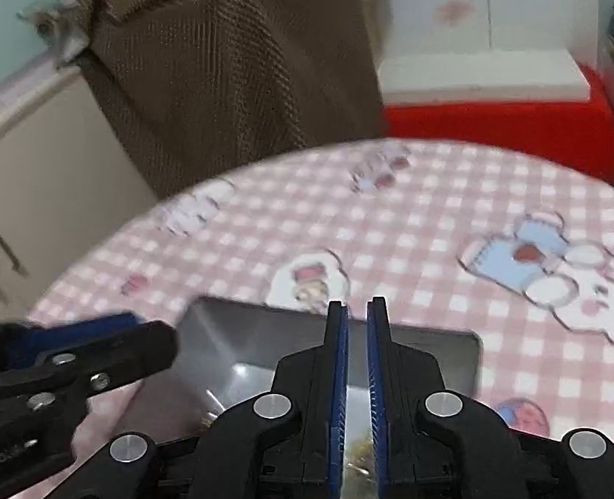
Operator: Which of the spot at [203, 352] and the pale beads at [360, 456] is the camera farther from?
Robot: The spot at [203, 352].
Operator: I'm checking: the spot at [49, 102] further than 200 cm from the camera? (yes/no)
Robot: No.
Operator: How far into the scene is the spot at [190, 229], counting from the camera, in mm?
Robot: 404 mm.
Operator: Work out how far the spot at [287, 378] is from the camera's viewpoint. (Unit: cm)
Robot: 9.5 cm.
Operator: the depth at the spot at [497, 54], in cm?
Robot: 130.3 cm.
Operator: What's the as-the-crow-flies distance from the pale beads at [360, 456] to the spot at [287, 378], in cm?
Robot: 14.2 cm.
